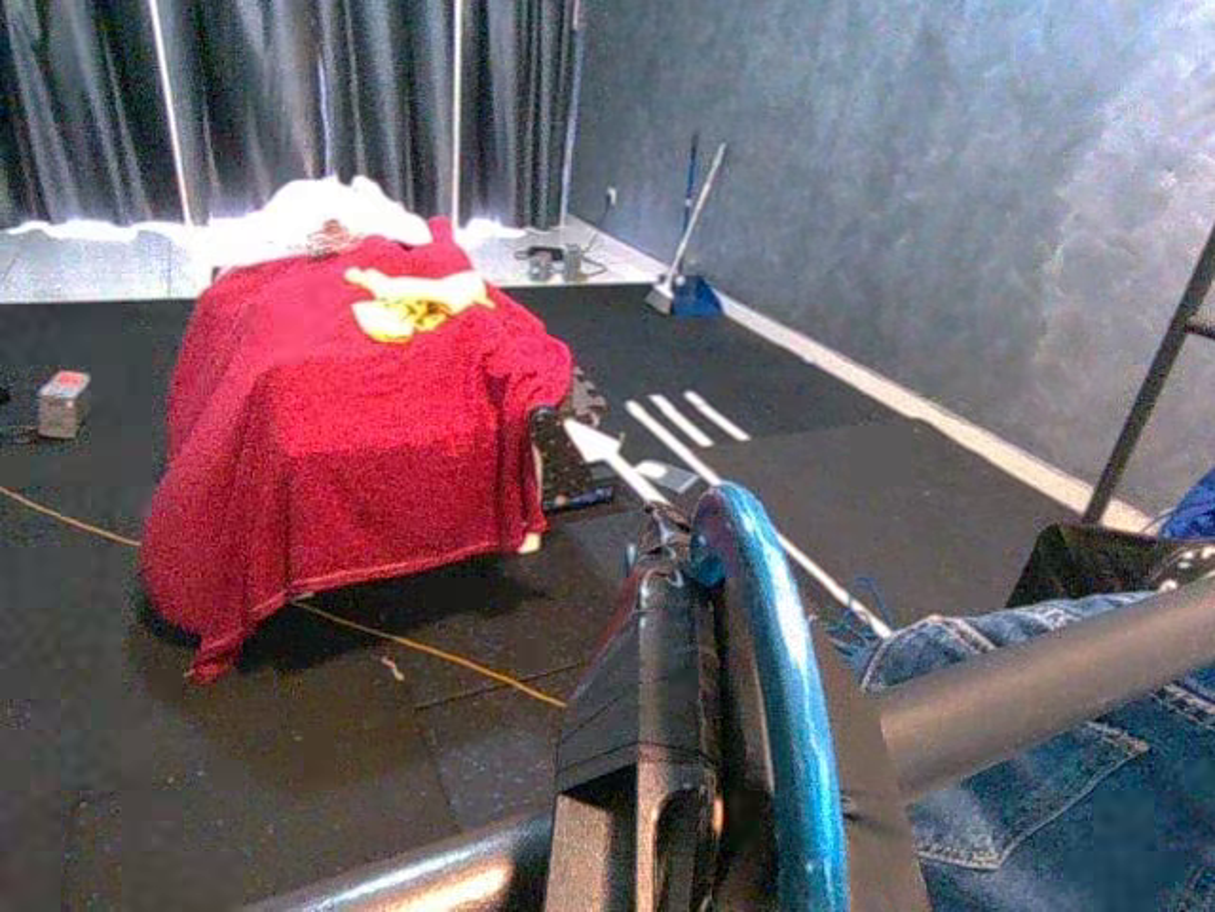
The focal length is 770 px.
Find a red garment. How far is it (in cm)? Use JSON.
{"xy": [338, 456], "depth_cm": 109.8}
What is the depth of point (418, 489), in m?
1.158
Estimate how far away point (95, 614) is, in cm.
122.6
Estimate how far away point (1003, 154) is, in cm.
180.9
